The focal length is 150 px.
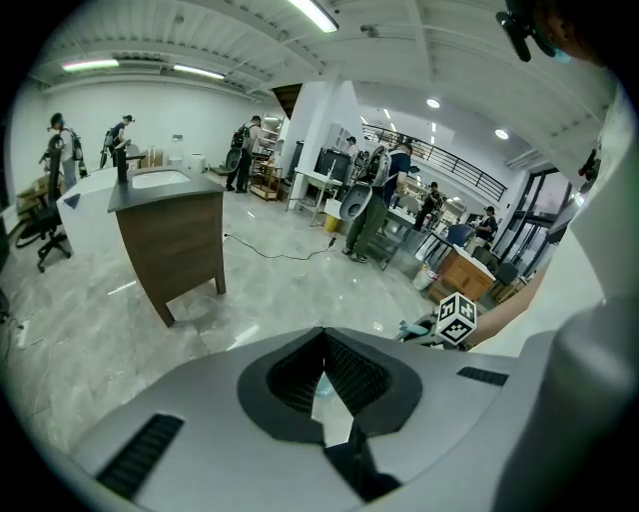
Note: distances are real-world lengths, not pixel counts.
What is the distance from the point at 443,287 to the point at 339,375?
92.91 inches

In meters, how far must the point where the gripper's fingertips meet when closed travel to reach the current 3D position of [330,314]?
1.125

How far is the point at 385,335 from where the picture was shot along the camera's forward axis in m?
1.132

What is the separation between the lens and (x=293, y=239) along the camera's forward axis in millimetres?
1922

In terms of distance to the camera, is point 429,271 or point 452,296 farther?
point 429,271

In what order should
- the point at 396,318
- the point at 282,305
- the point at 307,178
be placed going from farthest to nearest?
the point at 307,178 → the point at 396,318 → the point at 282,305

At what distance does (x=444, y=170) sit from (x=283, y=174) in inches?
243.40

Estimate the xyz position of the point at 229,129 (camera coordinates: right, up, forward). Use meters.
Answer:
(-2.818, 3.831, 3.380)

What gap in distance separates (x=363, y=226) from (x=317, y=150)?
5.894 ft

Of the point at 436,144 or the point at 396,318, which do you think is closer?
the point at 396,318

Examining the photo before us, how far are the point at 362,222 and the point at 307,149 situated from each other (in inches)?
69.12

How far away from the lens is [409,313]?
1.459 meters

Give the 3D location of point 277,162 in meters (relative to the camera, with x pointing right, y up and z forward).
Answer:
(-0.859, 1.788, 2.592)

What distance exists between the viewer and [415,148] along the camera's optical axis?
4.997 m

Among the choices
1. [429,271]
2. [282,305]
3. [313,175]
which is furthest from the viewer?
[313,175]

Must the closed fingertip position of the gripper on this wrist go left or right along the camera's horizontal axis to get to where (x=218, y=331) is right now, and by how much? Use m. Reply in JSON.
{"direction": "left", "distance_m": 0.630}

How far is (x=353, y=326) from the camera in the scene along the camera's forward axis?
1.122m

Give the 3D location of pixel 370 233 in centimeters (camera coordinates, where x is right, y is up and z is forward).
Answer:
(60.3, 26.0, 177.8)

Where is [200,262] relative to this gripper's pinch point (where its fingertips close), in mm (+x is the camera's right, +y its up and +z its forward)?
(-662, 12, 575)

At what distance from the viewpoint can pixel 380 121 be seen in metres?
4.826

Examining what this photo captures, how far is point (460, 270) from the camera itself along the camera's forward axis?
4.689ft

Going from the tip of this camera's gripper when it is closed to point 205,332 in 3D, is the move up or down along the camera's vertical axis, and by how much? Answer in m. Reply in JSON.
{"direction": "down", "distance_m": 0.409}

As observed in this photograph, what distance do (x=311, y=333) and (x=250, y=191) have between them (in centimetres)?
367.3

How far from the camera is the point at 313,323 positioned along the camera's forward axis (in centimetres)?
103.4

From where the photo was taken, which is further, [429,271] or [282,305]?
[429,271]

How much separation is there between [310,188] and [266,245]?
1826 mm

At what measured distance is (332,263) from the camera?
176.7 centimetres
